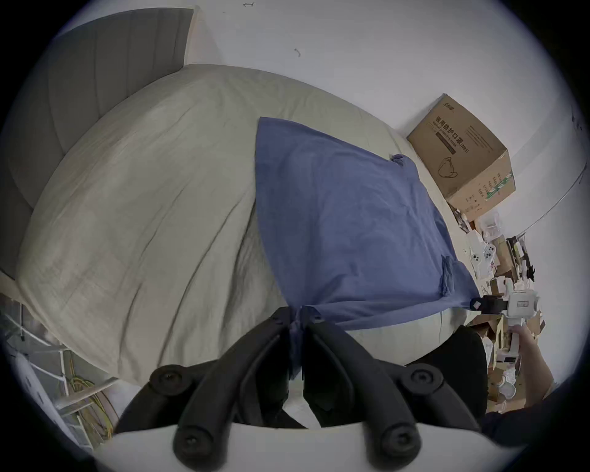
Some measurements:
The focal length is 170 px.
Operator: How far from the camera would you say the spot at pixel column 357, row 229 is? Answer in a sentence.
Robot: It's about 11.6 inches away.
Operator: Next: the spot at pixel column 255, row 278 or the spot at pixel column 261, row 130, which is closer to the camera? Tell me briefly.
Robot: Going with the spot at pixel column 255, row 278.
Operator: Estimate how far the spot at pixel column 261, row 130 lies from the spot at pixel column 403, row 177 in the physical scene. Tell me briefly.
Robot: Roughly 18.6 inches.
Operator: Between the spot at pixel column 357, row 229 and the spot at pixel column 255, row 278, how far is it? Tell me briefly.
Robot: Roughly 7.6 inches.
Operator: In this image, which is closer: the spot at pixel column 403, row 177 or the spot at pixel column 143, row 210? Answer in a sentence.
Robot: The closer one is the spot at pixel column 143, row 210.
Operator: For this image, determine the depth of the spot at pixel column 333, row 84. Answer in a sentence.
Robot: It's roughly 28.6 inches from the lens.
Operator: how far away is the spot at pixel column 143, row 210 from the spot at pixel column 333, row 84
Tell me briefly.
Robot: Looks like 42.3 inches.
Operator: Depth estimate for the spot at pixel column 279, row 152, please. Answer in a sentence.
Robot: That's 12.6 inches.
